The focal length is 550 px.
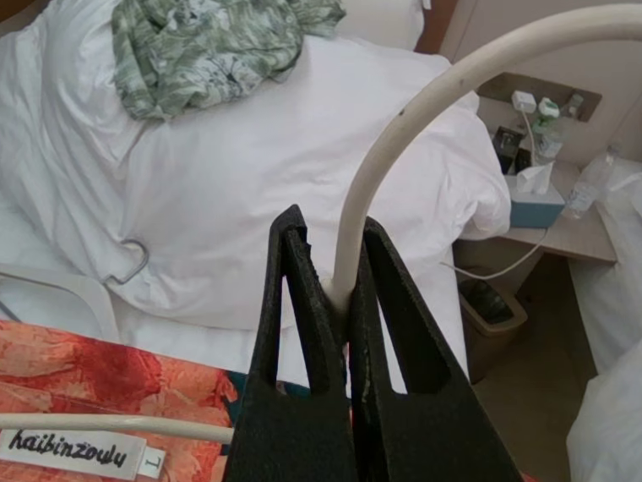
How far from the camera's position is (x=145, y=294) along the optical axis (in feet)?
3.004

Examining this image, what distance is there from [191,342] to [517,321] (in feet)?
3.223

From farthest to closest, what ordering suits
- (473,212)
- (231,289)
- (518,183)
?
(518,183), (473,212), (231,289)

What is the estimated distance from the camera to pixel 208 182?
0.875 m

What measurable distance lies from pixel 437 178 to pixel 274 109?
0.347 metres

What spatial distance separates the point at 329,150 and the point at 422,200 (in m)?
0.207

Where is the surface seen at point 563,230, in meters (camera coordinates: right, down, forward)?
(0.659, -0.029, 1.526)

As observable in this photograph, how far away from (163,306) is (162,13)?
48.4cm

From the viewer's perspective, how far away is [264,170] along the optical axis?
0.893 metres

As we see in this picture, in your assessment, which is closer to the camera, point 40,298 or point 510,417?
point 40,298

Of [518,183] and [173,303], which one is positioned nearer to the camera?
[173,303]

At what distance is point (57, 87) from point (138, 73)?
15.7cm

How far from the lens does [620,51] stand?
62.17 inches

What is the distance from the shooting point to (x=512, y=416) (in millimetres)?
1656

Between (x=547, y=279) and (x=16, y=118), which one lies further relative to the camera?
(x=547, y=279)

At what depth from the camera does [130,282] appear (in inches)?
36.23

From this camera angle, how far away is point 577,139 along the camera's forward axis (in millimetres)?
1726

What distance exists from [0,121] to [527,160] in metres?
1.355

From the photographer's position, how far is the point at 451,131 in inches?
43.78

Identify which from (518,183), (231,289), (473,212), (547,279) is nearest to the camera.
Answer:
(231,289)

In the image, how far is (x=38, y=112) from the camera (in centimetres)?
97.3

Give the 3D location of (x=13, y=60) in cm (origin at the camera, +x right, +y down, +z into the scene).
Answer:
(-60.7, -35.6, 103.6)

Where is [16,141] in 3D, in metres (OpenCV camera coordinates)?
(-0.573, -0.187, 0.989)
